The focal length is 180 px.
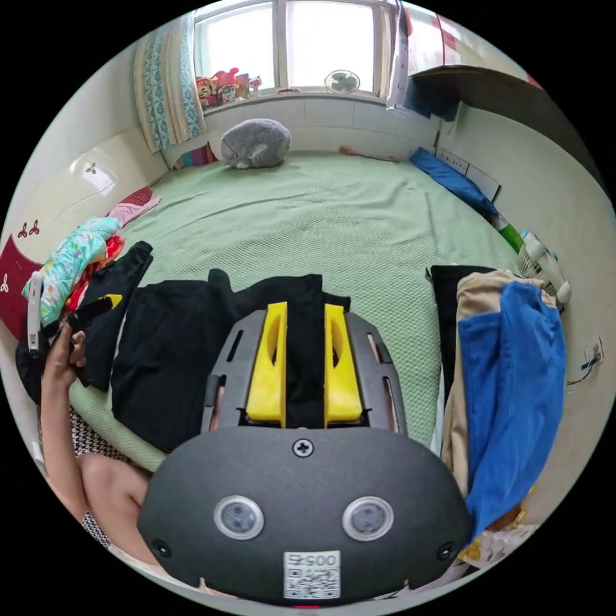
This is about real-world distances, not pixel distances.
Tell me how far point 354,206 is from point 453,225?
0.351 m

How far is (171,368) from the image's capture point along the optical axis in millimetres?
243

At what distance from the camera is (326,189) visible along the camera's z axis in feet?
1.822

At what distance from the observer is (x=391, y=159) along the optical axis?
0.929 metres

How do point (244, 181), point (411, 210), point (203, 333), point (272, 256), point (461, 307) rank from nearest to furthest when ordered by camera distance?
point (461, 307), point (203, 333), point (272, 256), point (411, 210), point (244, 181)

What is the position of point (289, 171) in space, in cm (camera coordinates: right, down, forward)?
(-10.2, -66.2, 70.2)

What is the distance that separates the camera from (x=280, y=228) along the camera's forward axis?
0.406 meters

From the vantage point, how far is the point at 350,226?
407mm

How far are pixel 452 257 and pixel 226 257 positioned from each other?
21.20 inches

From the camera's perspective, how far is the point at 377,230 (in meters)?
0.396

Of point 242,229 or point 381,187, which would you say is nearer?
point 242,229

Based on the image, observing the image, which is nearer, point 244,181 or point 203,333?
point 203,333

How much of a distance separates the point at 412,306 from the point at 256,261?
0.309 meters

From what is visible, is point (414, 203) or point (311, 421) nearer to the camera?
point (311, 421)

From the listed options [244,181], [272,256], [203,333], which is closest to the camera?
[203,333]

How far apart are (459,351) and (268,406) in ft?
0.678

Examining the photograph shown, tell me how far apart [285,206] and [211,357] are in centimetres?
44.8

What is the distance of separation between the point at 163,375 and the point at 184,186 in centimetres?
105.9

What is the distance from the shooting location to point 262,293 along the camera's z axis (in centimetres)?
29.9

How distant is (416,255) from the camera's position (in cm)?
34.5

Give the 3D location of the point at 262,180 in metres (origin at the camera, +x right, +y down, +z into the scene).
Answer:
(-0.210, -0.566, 0.645)

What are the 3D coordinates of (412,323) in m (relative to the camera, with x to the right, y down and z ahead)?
(0.164, 0.019, 0.261)

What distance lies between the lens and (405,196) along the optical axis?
54.1cm
